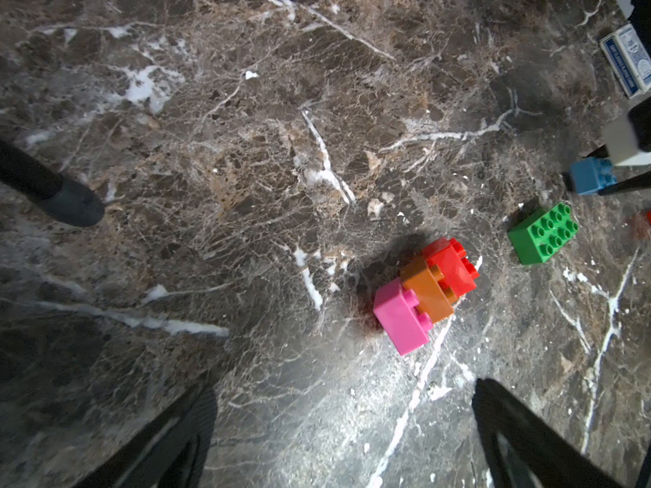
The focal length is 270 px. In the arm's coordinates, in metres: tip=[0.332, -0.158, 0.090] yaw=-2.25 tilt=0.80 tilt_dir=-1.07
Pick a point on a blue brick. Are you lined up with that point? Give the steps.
Blue brick: at (593, 177)
Spot straight below the gripper: (295, 359)
Error right in the picture: about 0.293 m
Error up in the picture: about 0.148 m
Picture right, in the arm's axes = (cos(yaw), sin(yaw)) = (cos(-2.25), sin(-2.25)) = (-0.628, -0.778)
Picture up, in the arm's axes = (-sin(yaw), cos(yaw)) = (0.778, -0.628)
Move = error right * picture right + error up * picture up = 0.293 * (-0.628, -0.778) + 0.148 * (0.778, -0.628) = (-0.069, -0.321) m
Goal = tip + move = (0.332, -0.158) + (-0.069, -0.321) = (0.263, -0.479) m
Length of the move = sqrt((-0.069)^2 + (-0.321)^2) = 0.328 m
Lined up (within 0.02 m)? 0.328 >= 0.02, so no
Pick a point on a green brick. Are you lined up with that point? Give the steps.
Green brick: at (544, 232)
Spot straight below the gripper: (295, 359)
Error right in the picture: about 0.208 m
Error up in the picture: about 0.086 m
Picture right, in the arm's axes = (cos(yaw), sin(yaw)) = (cos(-2.25), sin(-2.25)) = (-0.628, -0.778)
Picture up, in the arm's axes = (-sin(yaw), cos(yaw)) = (0.778, -0.628)
Move = error right * picture right + error up * picture up = 0.208 * (-0.628, -0.778) + 0.086 * (0.778, -0.628) = (-0.064, -0.216) m
Goal = tip + move = (0.332, -0.158) + (-0.064, -0.216) = (0.268, -0.374) m
Length of the move = sqrt((-0.064)^2 + (-0.216)^2) = 0.225 m
Lined up (within 0.02 m)? 0.225 >= 0.02, so no
